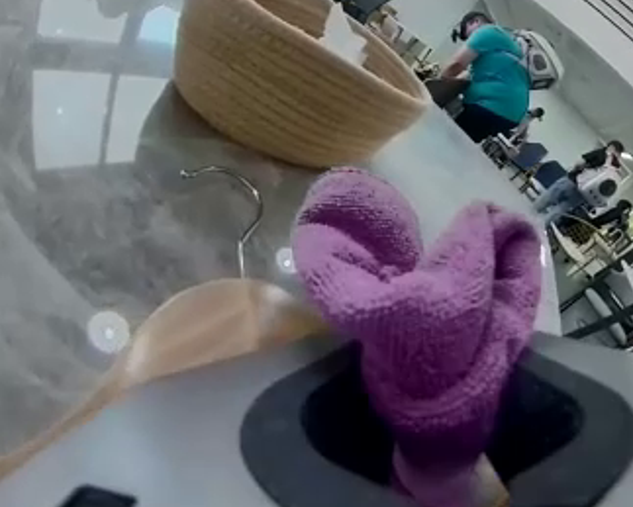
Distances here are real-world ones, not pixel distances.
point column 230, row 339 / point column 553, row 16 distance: 503.9 cm.
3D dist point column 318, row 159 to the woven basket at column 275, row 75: 7.4 cm.
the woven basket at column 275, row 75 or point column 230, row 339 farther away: The woven basket at column 275, row 75.
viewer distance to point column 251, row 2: 13.2 cm.
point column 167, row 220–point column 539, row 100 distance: 685.3 cm.
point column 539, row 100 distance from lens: 431.1 cm.
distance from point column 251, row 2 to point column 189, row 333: 16.2 cm.
